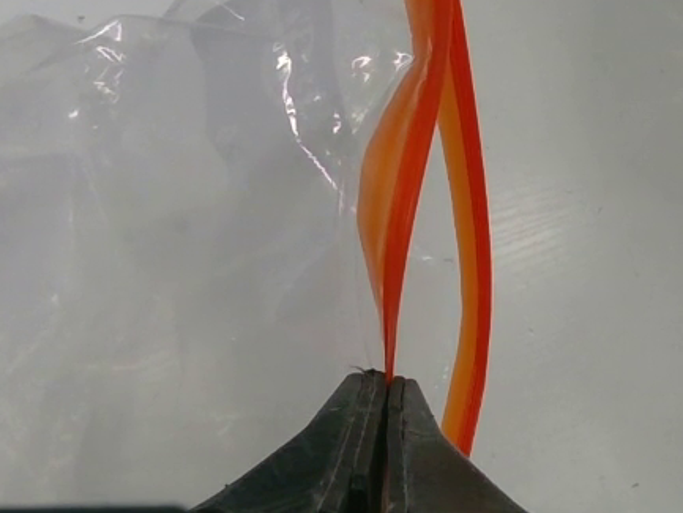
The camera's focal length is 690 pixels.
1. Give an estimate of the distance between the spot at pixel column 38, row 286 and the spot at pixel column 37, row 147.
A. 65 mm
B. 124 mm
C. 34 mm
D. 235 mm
A
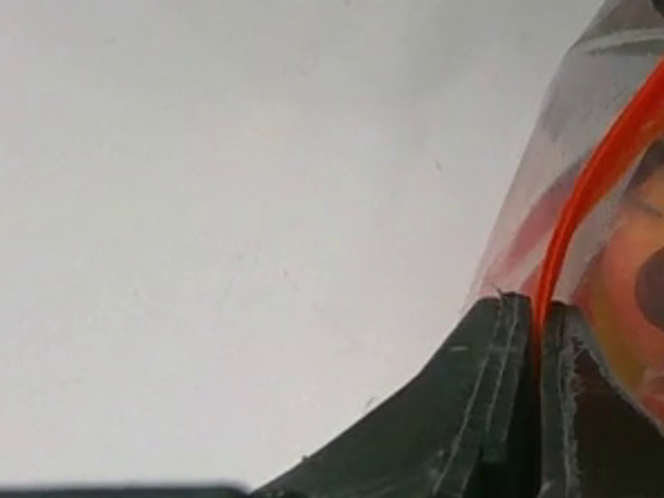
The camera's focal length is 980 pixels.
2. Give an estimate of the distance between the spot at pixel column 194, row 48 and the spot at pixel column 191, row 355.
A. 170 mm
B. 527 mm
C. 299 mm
A
